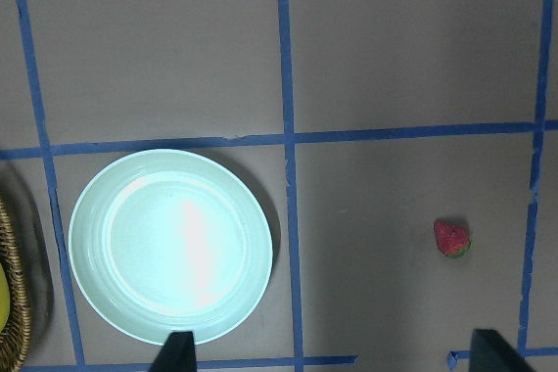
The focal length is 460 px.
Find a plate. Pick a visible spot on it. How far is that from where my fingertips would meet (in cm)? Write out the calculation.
Where the fingertips would meet: at (331, 344), depth ≈ 15.9 cm
Plate: at (171, 250), depth ≈ 46.0 cm
Ahead = object depth - fingertip depth = 46.0 - 15.9 = 30.1 cm
Right of the fingertips ≈ -13.9 cm
Down from the fingertips ≈ -2.1 cm
Distance = sqrt(ahead^2 + right^2 + down^2) = sqrt(30.1^2 + (-13.9)^2 + (-2.1)^2) = 33.2 cm
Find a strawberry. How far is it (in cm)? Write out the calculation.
Pixel: (452, 237)
Edges: (436, 239), (470, 239)
Span in pixels = 470 - 436 = 34 px
Actual span ≈ 3.1 cm
Distance from the camera = focal length * actual span / span in pixels = 460 * 3.1 / 34 = 41.9 cm
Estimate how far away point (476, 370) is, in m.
0.141
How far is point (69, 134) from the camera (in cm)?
44.2
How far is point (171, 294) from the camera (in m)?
0.470
